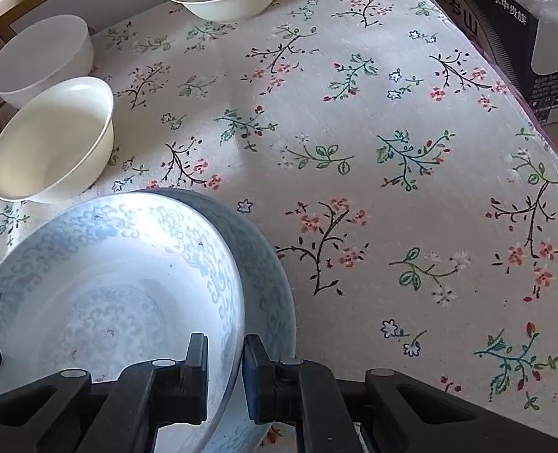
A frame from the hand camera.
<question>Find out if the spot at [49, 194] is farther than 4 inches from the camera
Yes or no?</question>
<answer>Yes</answer>
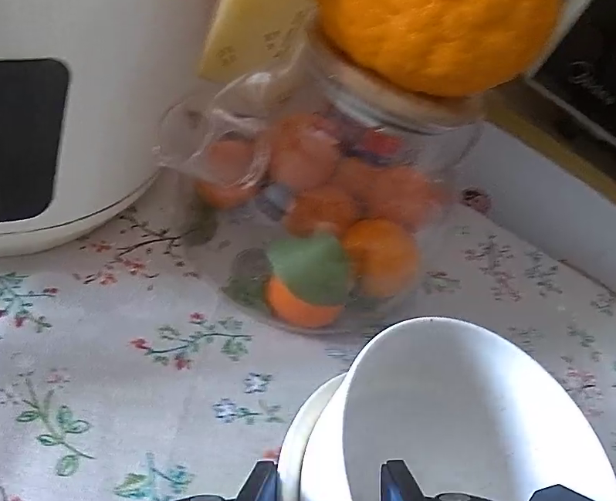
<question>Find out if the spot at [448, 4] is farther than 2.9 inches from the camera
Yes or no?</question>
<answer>Yes</answer>
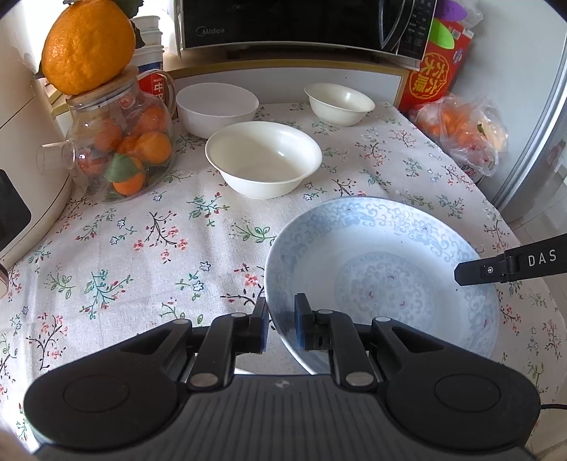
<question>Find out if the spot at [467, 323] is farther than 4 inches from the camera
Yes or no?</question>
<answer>Yes</answer>
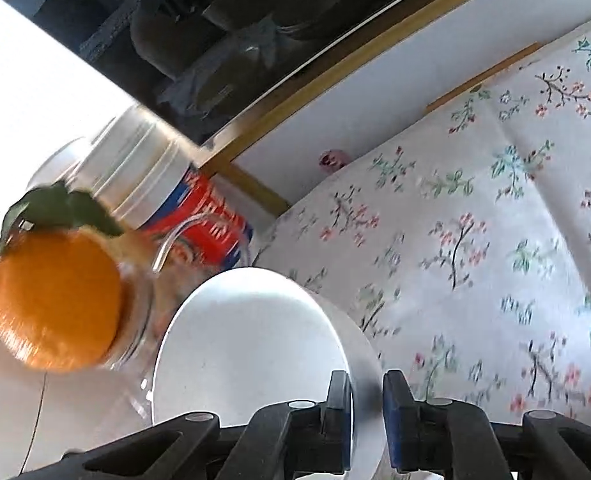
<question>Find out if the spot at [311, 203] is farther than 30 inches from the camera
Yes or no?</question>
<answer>No</answer>
